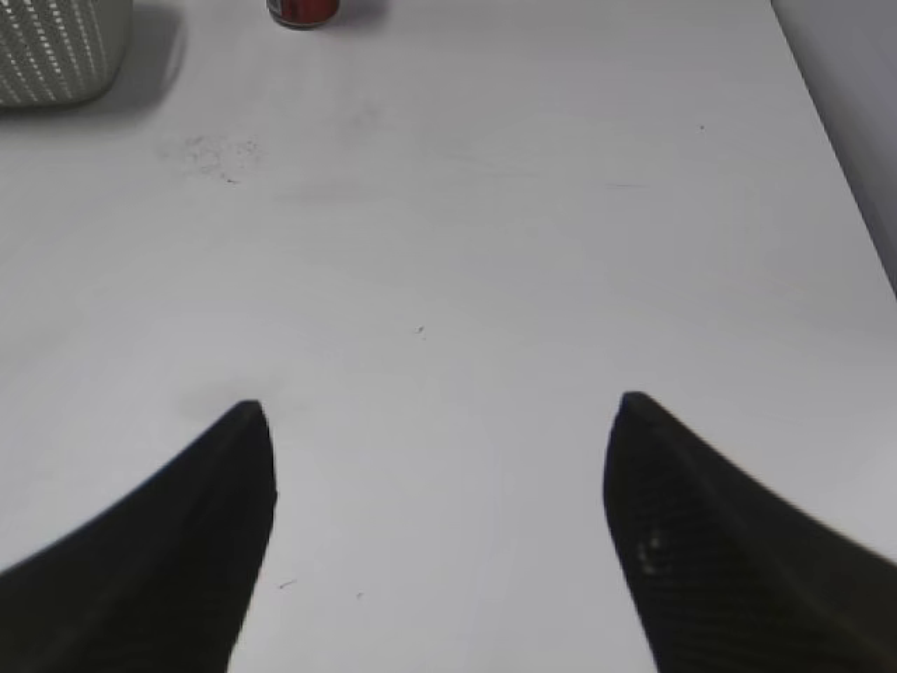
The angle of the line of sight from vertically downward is 33 degrees.
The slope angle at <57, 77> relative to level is 80 degrees.
